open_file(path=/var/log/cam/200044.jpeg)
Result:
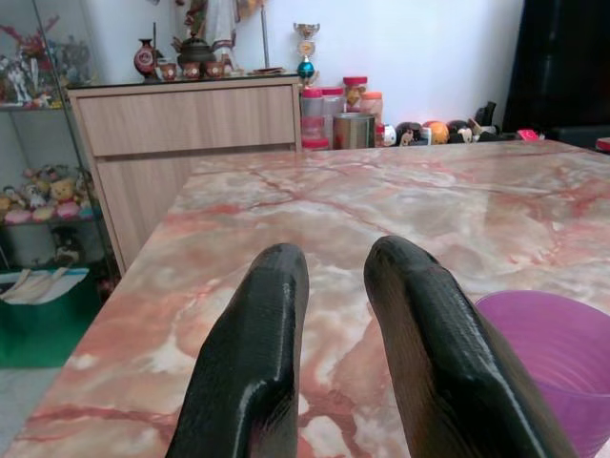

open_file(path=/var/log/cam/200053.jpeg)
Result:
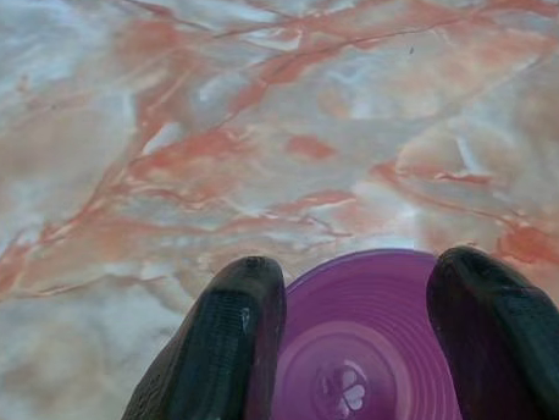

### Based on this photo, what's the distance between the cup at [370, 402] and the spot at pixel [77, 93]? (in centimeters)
24.3

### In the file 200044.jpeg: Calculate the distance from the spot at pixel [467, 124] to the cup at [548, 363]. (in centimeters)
141.8

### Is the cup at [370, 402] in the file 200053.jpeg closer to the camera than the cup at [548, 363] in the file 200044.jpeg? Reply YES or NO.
YES

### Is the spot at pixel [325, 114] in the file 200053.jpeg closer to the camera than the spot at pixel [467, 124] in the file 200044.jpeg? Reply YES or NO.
YES

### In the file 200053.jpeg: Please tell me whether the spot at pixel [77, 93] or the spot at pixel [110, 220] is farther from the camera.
spot at pixel [77, 93]

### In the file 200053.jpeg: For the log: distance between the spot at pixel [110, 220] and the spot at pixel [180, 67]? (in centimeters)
12.4

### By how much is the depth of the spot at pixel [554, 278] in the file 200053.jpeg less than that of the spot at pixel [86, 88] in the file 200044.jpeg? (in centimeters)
69.6

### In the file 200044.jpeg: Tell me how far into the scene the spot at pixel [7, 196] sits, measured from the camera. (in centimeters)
128.2

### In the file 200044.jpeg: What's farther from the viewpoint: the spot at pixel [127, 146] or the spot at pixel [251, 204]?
spot at pixel [127, 146]

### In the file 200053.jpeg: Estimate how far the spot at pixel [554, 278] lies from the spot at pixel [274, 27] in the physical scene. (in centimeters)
24.4

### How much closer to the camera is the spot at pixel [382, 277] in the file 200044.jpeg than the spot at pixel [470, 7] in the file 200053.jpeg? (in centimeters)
27.9

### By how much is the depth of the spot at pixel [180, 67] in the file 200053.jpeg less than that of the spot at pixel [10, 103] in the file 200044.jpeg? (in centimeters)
85.0

